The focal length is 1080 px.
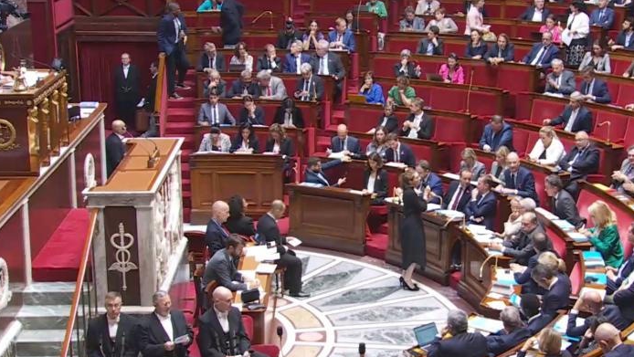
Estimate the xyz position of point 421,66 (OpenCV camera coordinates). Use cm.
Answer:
(143, -154, 1478)

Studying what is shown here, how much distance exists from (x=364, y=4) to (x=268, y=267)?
26.1ft

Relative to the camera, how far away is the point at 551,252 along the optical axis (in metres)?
8.59

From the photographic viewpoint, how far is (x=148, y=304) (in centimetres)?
851

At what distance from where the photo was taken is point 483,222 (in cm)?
1113

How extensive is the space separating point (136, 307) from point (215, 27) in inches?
327

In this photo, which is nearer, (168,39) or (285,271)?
(285,271)

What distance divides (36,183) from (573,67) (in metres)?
7.98

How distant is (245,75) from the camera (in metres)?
14.1

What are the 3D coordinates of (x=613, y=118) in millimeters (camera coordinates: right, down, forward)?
(3375, -687, 12196)

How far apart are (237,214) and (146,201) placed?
101 inches

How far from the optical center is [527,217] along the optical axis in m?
9.48

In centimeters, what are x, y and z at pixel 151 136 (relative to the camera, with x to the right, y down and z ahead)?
(-206, -52, 1351)

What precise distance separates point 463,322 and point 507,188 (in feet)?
13.1

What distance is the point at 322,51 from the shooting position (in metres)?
14.7

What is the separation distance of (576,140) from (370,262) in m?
2.67

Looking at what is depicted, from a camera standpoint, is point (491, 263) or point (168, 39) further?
point (168, 39)

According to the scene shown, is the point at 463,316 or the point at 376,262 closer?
the point at 463,316

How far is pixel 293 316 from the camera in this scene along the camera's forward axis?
10.6 m

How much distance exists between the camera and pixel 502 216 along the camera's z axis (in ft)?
37.3

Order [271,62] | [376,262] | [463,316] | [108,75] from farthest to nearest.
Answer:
1. [108,75]
2. [271,62]
3. [376,262]
4. [463,316]

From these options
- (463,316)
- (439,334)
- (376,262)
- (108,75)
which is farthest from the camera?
(108,75)

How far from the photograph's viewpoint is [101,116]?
11038mm
